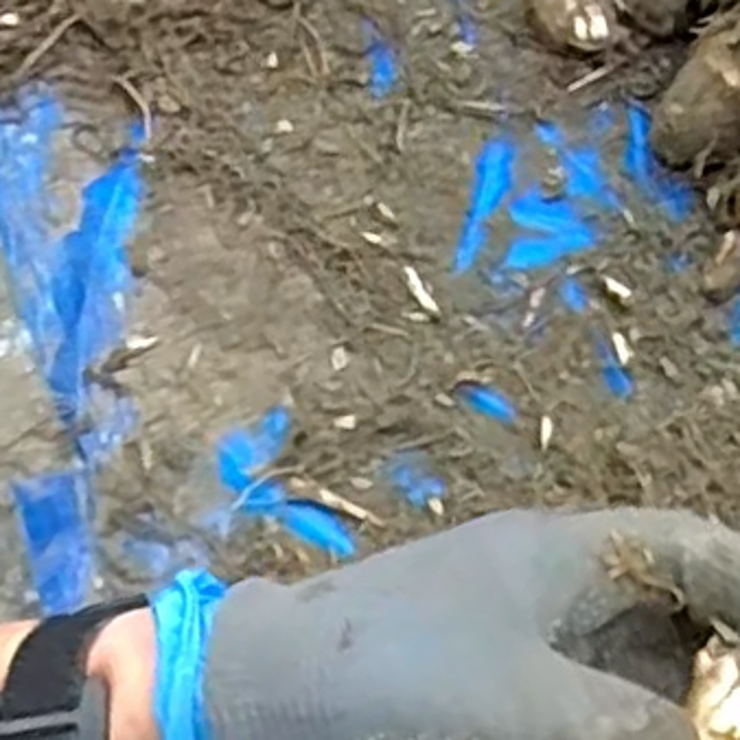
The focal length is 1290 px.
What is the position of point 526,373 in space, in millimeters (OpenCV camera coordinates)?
(65, 1, 531)

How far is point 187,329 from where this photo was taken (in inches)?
21.78

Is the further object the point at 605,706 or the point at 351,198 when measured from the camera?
the point at 351,198

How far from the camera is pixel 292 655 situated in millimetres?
295

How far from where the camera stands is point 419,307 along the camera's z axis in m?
0.545

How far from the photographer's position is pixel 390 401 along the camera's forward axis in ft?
1.726

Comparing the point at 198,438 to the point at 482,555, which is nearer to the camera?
the point at 482,555

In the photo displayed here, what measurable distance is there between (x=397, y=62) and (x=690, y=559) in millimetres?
372

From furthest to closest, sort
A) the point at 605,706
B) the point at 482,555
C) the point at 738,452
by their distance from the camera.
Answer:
the point at 738,452, the point at 482,555, the point at 605,706

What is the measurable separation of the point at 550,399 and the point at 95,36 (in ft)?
0.931

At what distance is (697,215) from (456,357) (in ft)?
0.407

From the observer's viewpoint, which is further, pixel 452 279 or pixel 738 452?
pixel 452 279

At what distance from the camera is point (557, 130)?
58.3 centimetres

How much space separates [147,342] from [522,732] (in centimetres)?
31.9

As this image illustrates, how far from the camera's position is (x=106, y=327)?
1.842 feet

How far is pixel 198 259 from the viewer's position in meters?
0.568

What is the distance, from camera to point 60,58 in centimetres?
62.0

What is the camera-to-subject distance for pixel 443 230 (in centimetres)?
56.1

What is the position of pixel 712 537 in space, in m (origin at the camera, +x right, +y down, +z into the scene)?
(0.079, 0.039, 0.295)

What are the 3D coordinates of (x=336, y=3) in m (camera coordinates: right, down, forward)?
(-0.017, -0.178, 0.623)

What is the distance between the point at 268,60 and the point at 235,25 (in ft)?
0.081

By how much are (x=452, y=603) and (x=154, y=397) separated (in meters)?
0.277

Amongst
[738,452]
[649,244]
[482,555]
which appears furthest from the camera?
[649,244]
